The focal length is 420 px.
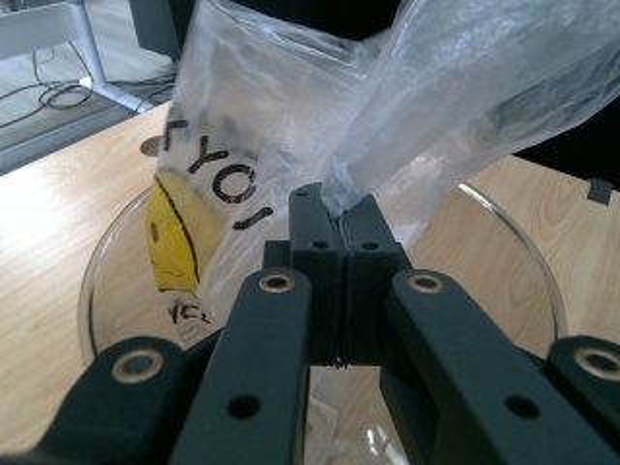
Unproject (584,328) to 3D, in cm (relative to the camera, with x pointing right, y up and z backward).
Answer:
(21.4, -7.5, -33.0)

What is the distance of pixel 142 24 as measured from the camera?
1.88 m

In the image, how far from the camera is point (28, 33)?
61.57 inches

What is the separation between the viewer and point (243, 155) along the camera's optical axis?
0.470 feet

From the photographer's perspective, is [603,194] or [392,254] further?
[603,194]

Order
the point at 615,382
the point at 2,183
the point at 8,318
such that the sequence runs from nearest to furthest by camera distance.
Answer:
the point at 615,382 → the point at 8,318 → the point at 2,183

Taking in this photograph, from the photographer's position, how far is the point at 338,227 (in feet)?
0.32

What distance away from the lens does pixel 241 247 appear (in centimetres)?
14.5

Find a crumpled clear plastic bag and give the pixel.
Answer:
(299, 146)

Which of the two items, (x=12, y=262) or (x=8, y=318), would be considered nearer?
(x=8, y=318)

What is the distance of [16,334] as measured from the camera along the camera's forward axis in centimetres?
30.1

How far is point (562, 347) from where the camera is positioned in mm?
62

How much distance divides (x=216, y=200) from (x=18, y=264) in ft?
0.98

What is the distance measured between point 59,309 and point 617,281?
18.26 inches

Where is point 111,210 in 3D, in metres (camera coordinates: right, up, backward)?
(-0.194, 0.022, -0.406)

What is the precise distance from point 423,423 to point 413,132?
0.08 metres

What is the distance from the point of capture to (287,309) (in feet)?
0.23

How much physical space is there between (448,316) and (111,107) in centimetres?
203.0
